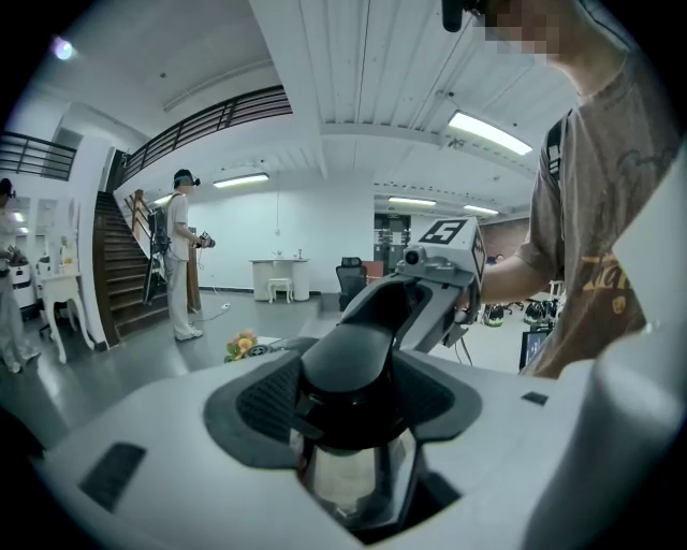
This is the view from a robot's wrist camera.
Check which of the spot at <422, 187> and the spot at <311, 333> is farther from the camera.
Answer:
the spot at <422, 187>
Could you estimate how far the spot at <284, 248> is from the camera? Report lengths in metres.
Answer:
Its depth is about 3.12 meters.
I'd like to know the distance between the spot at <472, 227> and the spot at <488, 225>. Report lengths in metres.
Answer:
It's about 7.33 meters.
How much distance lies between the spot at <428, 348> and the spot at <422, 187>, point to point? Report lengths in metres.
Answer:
It comes to 4.52 meters.
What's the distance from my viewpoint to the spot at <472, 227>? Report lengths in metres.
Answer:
Roughly 0.15 meters from the viewpoint.
